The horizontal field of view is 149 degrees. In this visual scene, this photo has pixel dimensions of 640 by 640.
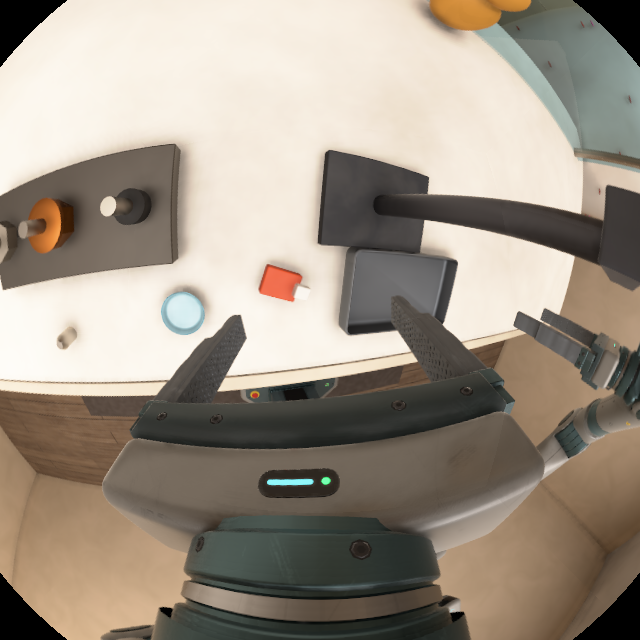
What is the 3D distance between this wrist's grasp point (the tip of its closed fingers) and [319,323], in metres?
0.141

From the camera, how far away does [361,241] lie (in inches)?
11.90

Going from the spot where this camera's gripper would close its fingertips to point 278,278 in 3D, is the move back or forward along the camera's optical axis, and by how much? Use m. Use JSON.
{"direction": "forward", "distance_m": 0.075}

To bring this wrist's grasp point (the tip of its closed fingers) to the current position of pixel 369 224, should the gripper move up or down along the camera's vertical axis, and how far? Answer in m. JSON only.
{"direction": "up", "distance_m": 0.121}

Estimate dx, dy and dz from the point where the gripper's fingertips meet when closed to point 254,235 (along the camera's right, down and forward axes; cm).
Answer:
(-7.4, -9.8, 6.2)

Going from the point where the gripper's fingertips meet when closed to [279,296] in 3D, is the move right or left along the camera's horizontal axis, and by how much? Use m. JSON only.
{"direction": "left", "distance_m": 0.046}

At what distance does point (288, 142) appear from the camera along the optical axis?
0.234m

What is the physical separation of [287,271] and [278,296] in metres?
0.032

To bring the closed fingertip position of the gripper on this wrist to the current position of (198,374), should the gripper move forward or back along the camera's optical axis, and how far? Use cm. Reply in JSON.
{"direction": "back", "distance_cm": 8.5}

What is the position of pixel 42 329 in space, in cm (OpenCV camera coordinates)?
(-41.0, 1.4, 19.4)

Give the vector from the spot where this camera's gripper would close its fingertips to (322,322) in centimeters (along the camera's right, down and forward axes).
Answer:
(0.7, 0.5, 14.2)

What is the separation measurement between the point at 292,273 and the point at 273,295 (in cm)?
3.5

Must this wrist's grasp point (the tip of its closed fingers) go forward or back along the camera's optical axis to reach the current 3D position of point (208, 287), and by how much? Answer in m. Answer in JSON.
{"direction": "forward", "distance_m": 0.067}

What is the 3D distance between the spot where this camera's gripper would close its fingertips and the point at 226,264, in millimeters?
141

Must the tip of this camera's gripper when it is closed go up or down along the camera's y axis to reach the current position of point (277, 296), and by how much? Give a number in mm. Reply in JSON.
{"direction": "up", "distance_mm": 27}

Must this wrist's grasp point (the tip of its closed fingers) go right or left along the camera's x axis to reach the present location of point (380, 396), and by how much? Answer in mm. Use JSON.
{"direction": "right", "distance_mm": 22}

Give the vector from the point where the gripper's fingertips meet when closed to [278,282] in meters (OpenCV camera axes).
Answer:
(-0.046, -0.043, 0.077)

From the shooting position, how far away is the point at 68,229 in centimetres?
14.7

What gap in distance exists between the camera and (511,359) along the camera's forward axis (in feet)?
7.966

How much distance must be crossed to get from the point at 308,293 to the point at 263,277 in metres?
0.057
